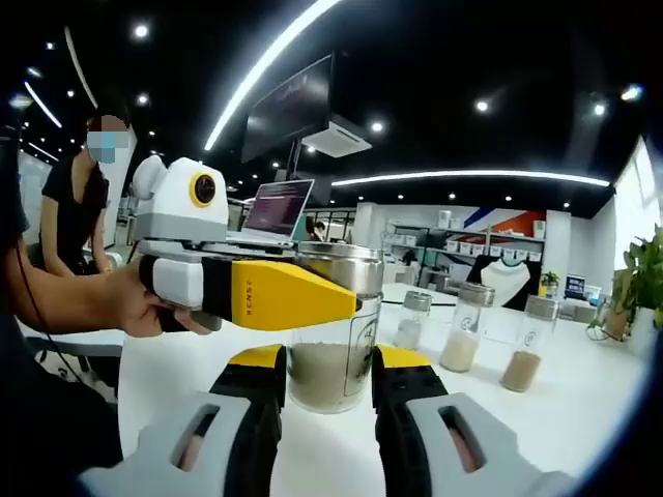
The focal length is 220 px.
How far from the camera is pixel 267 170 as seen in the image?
16.633 feet

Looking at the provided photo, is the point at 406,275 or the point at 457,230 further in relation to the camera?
the point at 457,230

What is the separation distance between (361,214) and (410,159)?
227.2cm

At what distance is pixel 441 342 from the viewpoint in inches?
13.62

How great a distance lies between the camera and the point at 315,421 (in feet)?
0.44

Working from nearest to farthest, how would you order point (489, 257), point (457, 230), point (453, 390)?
point (453, 390) → point (489, 257) → point (457, 230)

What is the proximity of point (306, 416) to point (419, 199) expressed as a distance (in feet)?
19.20

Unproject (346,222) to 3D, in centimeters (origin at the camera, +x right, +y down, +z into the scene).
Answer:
(45.9, -71.5, 583.6)

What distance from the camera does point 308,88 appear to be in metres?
0.65

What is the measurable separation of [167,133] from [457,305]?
5.72m

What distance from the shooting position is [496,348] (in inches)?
11.98

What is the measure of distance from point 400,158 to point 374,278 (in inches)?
175.59

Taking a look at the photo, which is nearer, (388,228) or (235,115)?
(235,115)

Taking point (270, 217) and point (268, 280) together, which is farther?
point (270, 217)

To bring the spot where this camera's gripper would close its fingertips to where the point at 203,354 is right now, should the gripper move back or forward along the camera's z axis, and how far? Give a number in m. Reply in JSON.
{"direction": "forward", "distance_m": 0.062}

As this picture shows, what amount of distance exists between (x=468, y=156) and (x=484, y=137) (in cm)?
71.0

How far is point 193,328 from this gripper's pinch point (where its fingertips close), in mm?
113

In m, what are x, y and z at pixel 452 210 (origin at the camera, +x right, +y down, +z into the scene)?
(3.142, -0.975, 4.920)

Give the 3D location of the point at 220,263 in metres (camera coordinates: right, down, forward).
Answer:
(-0.044, 0.006, 0.081)

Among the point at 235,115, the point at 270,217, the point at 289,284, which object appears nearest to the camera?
the point at 289,284

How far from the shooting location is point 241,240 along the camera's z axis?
591 mm

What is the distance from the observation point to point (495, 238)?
3.83 meters

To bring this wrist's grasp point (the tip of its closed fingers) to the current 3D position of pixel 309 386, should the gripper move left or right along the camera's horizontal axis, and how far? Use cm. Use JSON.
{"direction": "left", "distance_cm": 2.1}

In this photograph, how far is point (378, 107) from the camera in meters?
2.56

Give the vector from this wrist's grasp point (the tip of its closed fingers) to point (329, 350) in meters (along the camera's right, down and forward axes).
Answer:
(-0.011, -0.009, -0.036)

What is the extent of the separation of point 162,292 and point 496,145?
4018 millimetres

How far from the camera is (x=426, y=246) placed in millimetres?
3594
